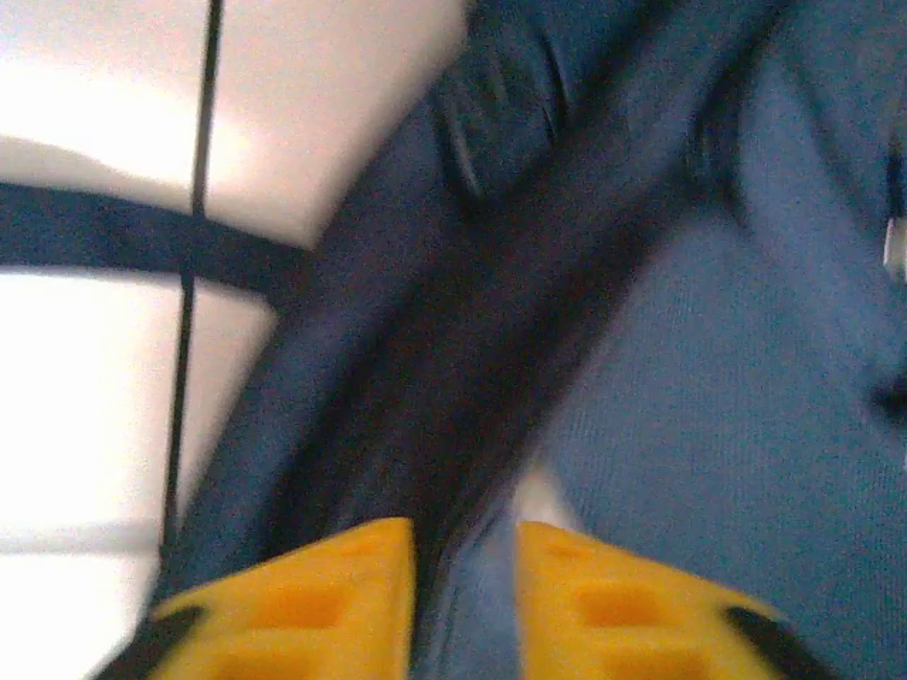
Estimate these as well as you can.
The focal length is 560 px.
Prompt: What is the forward (approach-axis) distance from the jaw tips to the loose navy strap at [114, 234] in meters?
Response: 0.094 meters.

Prompt: How far to the side of the end effector does the loose navy strap at [114, 234] lie in meters?
Response: 0.103 meters left.

Prompt: How much higher or lower than the tool line is the loose navy strap at [114, 234], as seen by the wrist camera in meters?
Response: 0.028 meters up.

